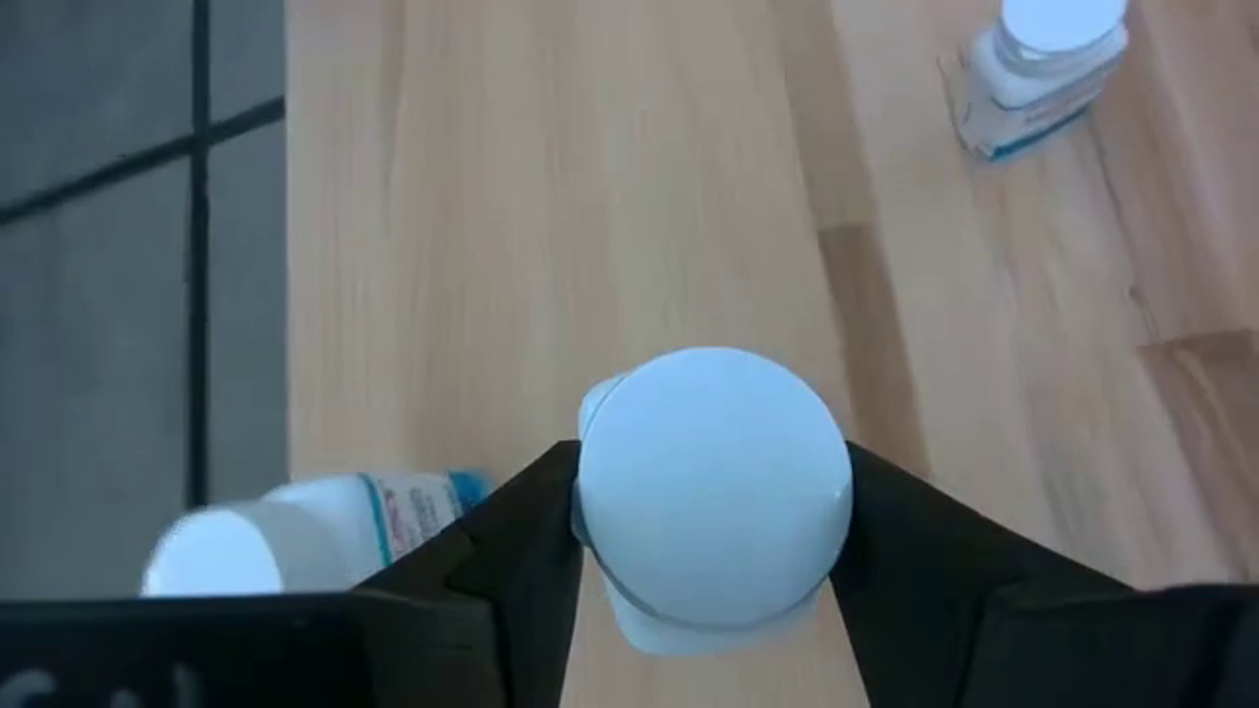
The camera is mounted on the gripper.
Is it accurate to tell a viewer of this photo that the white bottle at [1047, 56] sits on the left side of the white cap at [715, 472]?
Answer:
No.
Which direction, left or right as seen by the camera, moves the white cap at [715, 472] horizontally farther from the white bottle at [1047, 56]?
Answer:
Left.
